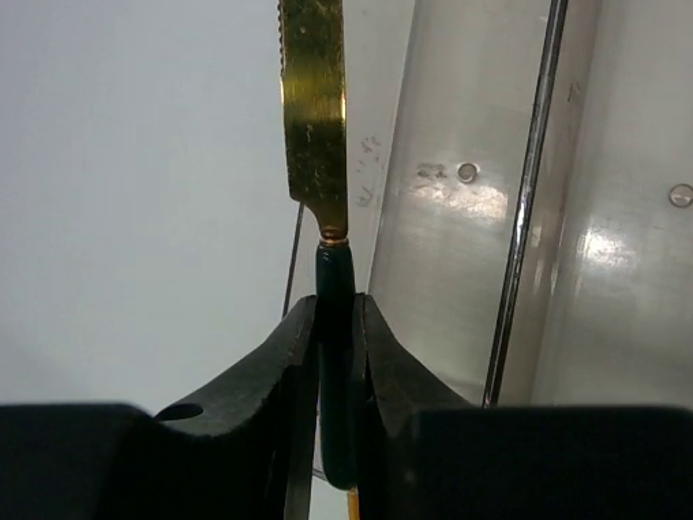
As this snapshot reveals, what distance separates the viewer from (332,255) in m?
0.14

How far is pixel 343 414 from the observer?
13.7cm

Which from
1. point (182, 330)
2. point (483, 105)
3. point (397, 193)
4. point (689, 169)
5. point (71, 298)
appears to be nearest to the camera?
point (689, 169)

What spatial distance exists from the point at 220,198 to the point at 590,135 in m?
0.19

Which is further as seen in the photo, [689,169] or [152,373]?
[152,373]

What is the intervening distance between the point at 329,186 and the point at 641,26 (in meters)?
0.14

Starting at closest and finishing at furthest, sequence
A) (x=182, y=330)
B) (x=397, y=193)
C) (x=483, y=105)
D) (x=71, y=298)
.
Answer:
1. (x=483, y=105)
2. (x=397, y=193)
3. (x=182, y=330)
4. (x=71, y=298)

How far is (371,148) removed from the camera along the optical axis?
0.24 metres

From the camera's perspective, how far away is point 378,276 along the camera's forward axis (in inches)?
9.46

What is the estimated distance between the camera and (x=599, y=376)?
194 millimetres

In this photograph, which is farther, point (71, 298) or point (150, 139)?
point (71, 298)

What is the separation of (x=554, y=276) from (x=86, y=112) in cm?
31.3

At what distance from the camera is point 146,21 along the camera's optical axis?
12.86 inches

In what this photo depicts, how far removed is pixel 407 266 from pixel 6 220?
0.33 metres

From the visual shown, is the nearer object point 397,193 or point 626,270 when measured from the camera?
point 626,270

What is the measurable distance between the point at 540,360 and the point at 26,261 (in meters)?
0.36

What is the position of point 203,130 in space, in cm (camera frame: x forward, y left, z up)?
(30.0, 7.9, 7.2)

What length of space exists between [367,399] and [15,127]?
1.382ft

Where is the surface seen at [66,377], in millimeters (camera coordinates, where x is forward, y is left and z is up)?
(363, 186, -78)

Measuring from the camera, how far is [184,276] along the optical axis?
0.31m

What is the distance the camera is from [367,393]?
85 mm

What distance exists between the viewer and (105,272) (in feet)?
1.12

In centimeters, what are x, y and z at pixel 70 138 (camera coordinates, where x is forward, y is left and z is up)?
(36.5, 18.8, 8.3)
